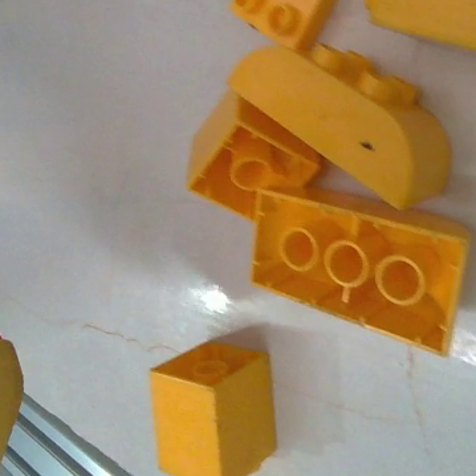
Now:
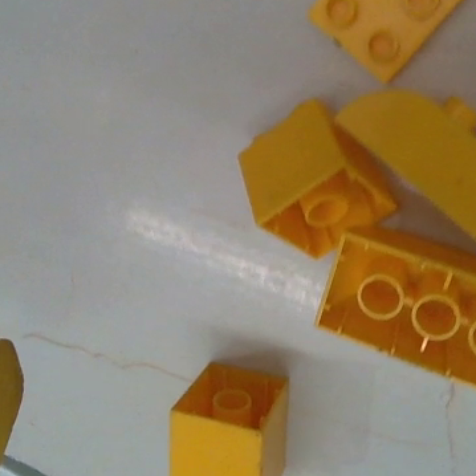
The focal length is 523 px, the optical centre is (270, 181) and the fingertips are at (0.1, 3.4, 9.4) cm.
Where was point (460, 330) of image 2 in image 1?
[370, 275]
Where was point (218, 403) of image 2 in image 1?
[196, 369]
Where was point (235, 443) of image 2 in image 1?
[198, 400]
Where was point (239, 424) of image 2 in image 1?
[203, 383]
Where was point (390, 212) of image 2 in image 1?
[316, 173]
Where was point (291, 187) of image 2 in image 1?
[207, 152]
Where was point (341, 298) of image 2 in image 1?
[268, 255]
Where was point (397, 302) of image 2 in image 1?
[312, 252]
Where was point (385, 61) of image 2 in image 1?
[288, 32]
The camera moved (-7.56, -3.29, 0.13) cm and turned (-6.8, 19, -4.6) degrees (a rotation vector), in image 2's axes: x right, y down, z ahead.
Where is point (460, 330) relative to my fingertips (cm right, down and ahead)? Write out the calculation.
In image 1: (370, 275)
Lens distortion: small
With the camera's turn undone = (370, 275) rotated by (6.8, -19, 4.6) degrees = (189, 212)
Shift in x = 189 - 460 = -271 px
Pixels from centre = 189 - 270 = -81 px
Depth = (focal length * move right - pixels from centre * move ahead) / shift = (523 * (-7.56) - (-81) * 0.13) / (-271) = (-3953.88 - (-10.53)) / (-271) = -3943.35 / (-271) = 14.6 cm
Right of the camera = (x - centre x) * depth / focal length = (460 - 270) * 14.6 / 523 = 5.3 cm
Down from the camera = (y - centre y) * depth / focal length = (330 - 181) * 14.6 / 523 = 4.2 cm
Offset = (right, down, depth) - fingertips = (5.3, 4.2, 14.6) - (0.1, 3.4, 9.4) = (5.2, 0.8, 5.2) cm
Between the fingers? no
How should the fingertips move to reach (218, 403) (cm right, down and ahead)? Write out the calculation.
In image 1: (196, 369)
Lens distortion: small
With the camera's turn undone = (196, 369) rotated by (6.8, -19, 4.6) degrees = (-5, 304)
Shift in x = -5 - 218 = -223 px
Pixels from centre = -5 - 270 = -275 px
Depth = (focal length * move right - pixels from centre * move ahead) / shift = (523 * (-7.56) - (-275) * 0.13) / (-223) = (-3953.88 - (-35.75)) / (-223) = -3918.13 / (-223) = 17.6 cm
Right of the camera = (x - centre x) * depth / focal length = (218 - 270) * 17.6 / 523 = -1.7 cm
Down from the camera = (y - centre y) * depth / focal length = (403 - 181) * 17.6 / 523 = 7.5 cm
Offset = (right, down, depth) - fingertips = (-1.7, 7.5, 17.6) - (0.1, 3.4, 9.4) = (-1.8, 4.1, 8.2) cm
Between the fingers? no
